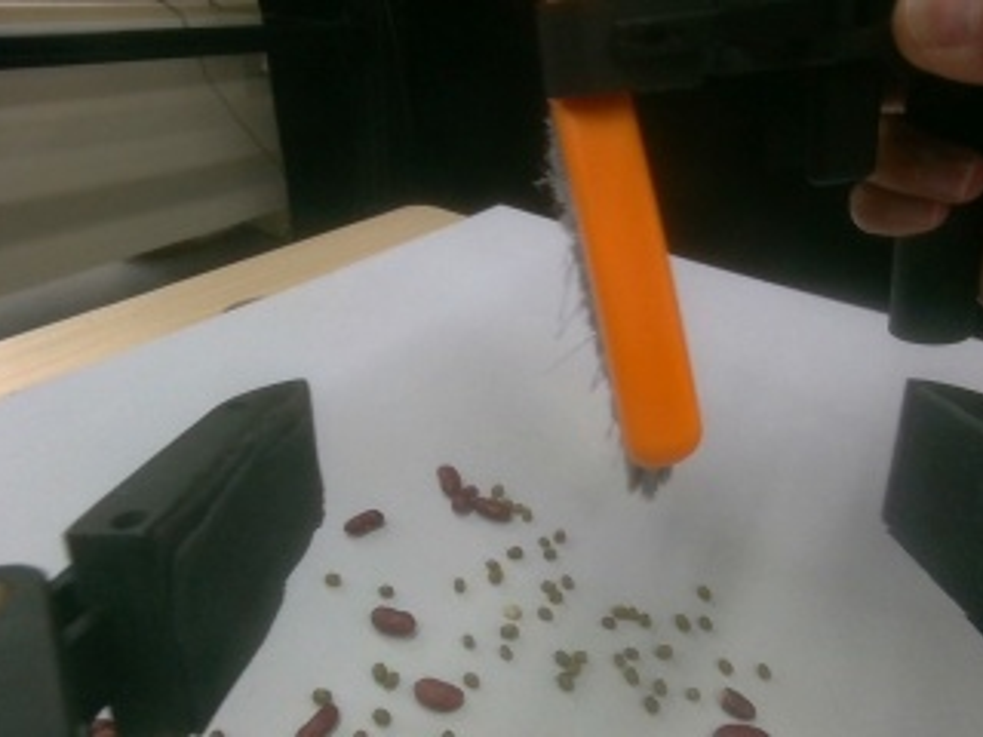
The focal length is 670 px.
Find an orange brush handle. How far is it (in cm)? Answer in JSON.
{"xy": [628, 256], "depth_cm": 16.0}
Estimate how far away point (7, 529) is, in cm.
25.3
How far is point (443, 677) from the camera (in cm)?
21.5
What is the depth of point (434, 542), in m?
0.264
